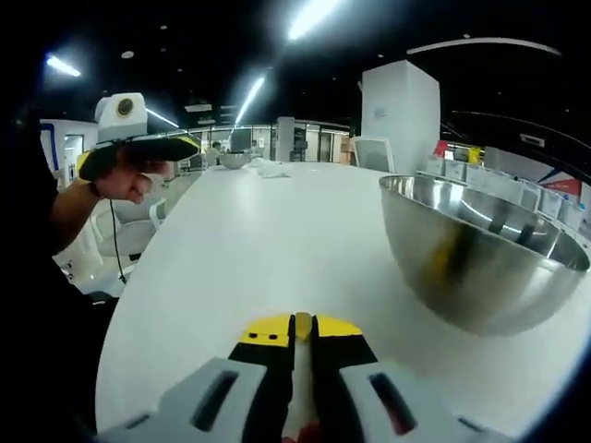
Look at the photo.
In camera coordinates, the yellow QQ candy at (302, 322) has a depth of 4.3 inches.
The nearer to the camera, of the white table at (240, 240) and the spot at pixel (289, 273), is the spot at pixel (289, 273).
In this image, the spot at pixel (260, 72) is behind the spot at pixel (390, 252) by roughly 117.5 inches.
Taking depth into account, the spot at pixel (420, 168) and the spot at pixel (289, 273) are 126.6 inches apart.
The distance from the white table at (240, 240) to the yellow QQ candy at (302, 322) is 5.9 inches.
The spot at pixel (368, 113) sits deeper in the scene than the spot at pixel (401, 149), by 16.9 inches.
